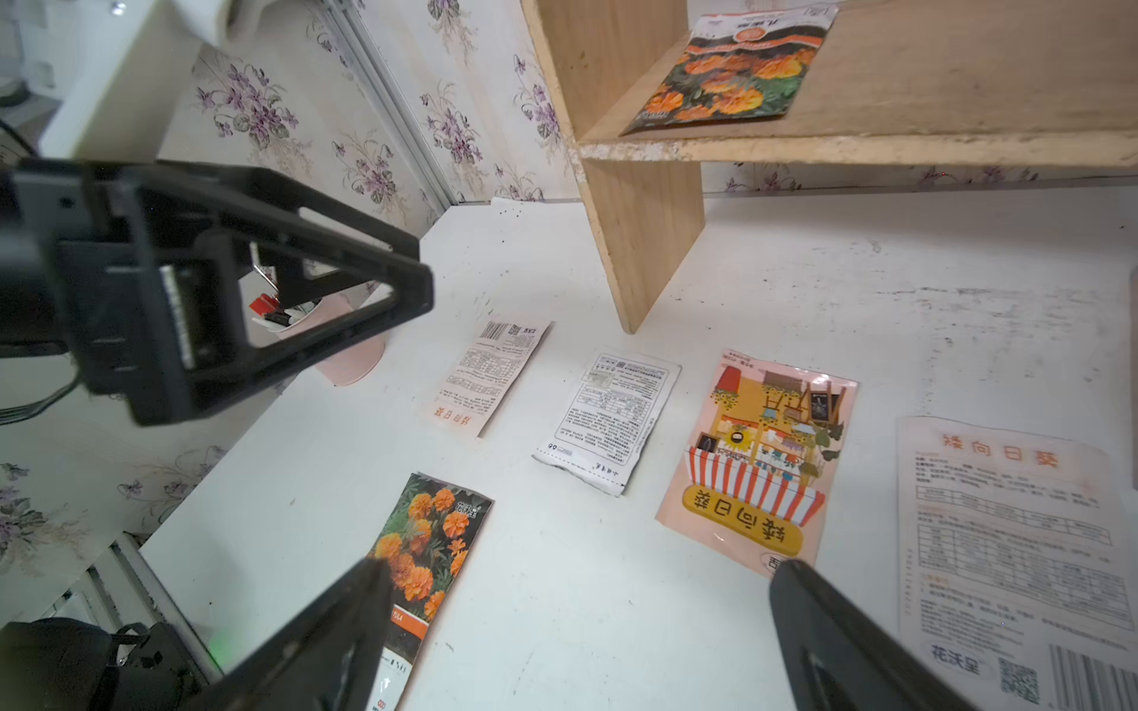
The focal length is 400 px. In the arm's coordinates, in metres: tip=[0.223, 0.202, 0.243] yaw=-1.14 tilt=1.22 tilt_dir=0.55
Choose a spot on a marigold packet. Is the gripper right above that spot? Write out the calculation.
Marigold packet: at (753, 480)
Where the gripper would land: (690, 685)
Offset right in the picture ≈ 0.074 m
Offset up in the picture ≈ 0.122 m
Picture right, in the arm's axes = (cos(yaw), sin(yaw)) = (cos(-1.14), sin(-1.14)) = (0.418, -0.909)
Picture up, in the arm's axes = (-sin(yaw), cos(yaw)) = (0.909, 0.418)
Move = offset right × picture right + offset up × picture up = 0.074 × (0.418, -0.909) + 0.122 × (0.909, 0.418) = (0.142, -0.016) m
Target = tip + move = (0.223, 0.202) + (0.142, -0.016) = (0.365, 0.186) m
Distance to move = √(0.142² + (-0.016)²) = 0.143 m
Lined up (within 0.02 m)? 0.143 ≥ 0.02, so no
